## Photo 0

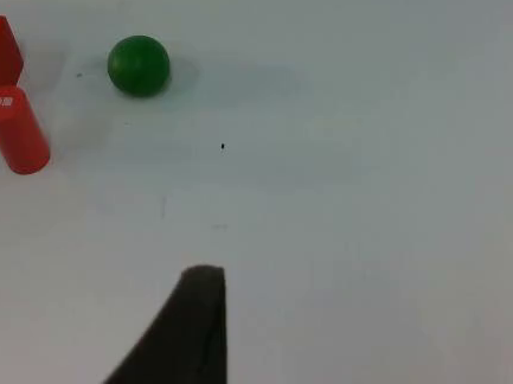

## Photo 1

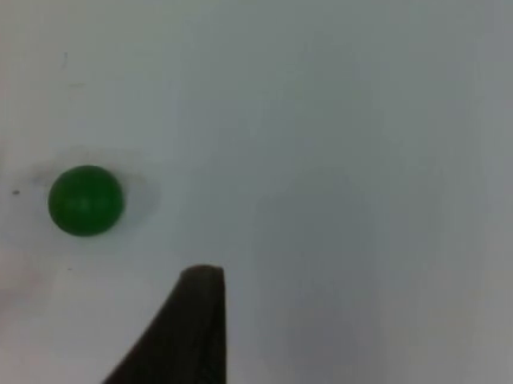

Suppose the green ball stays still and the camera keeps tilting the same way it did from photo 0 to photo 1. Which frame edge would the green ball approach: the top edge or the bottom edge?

the bottom edge

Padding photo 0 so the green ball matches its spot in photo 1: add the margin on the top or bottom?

top

